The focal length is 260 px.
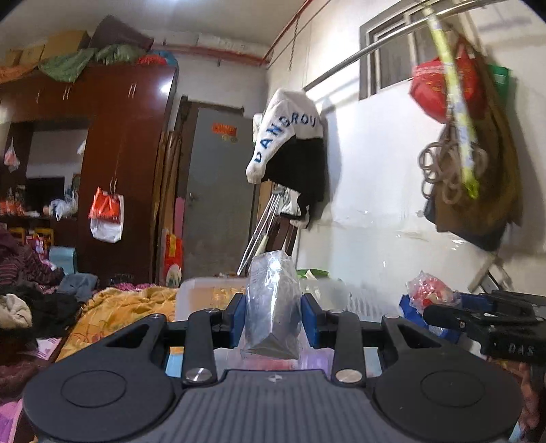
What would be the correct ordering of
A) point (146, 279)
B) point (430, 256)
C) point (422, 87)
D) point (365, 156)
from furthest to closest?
1. point (146, 279)
2. point (365, 156)
3. point (430, 256)
4. point (422, 87)

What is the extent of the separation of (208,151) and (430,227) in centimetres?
239.5

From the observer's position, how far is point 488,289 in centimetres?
51.9

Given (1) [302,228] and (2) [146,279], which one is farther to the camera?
(2) [146,279]

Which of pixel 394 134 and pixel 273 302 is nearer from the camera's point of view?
pixel 273 302

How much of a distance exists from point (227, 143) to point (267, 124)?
5.025 ft

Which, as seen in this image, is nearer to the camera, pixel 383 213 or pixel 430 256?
pixel 430 256

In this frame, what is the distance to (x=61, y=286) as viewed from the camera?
977 mm

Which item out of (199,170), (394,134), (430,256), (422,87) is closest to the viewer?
(422,87)

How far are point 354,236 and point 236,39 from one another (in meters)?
2.971

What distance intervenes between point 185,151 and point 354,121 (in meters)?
1.977

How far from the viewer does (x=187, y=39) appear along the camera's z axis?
7.440ft

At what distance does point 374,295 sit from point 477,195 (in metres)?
0.718

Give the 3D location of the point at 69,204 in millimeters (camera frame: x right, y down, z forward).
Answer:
(-2021, -371, 1908)

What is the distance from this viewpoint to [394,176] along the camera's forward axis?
96.0 cm

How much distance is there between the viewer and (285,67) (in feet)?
7.148

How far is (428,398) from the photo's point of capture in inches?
1.67

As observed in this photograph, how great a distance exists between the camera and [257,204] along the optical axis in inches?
114.03

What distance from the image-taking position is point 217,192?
270.3 cm

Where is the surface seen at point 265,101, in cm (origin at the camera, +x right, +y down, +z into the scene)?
(-9.8, -176.3, 283.8)

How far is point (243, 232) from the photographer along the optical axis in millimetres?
2868

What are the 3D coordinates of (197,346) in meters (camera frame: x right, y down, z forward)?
(-0.024, 0.033, 0.073)

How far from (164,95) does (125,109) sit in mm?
413
